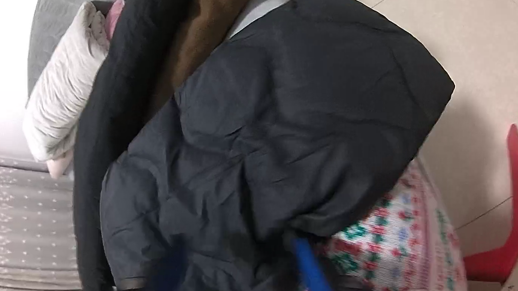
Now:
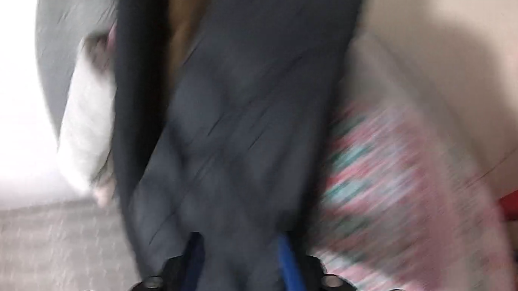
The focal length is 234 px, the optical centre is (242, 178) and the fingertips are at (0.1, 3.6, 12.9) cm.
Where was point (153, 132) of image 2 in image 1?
[138, 116]
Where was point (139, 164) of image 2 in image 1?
[111, 145]
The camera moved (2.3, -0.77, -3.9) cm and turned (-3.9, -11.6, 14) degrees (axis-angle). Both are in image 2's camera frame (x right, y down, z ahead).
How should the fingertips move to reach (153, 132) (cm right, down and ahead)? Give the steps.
Same point in image 1: (138, 116)
Lens distortion: too large to triangulate
Estimated depth ≈ 27.8 cm
Right of the camera ≈ -11.2 cm
Down from the camera ≈ -5.9 cm
Offset = (right, down, depth) − fingertips = (-11.2, -5.9, 27.8) − (0.1, 3.6, 12.9) = (-11.3, -9.5, 14.9) cm
Between the fingers? no
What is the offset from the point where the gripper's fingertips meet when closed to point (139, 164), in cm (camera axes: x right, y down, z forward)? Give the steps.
Same point in image 1: (111, 145)
Lens distortion: too large to triangulate
Estimated depth ≈ 29.0 cm
Right of the camera ≈ -13.7 cm
Down from the camera ≈ -1.9 cm
Offset = (right, down, depth) − fingertips = (-13.7, -1.9, 29.0) − (0.1, 3.6, 12.9) = (-13.8, -5.5, 16.1) cm
Between the fingers? no
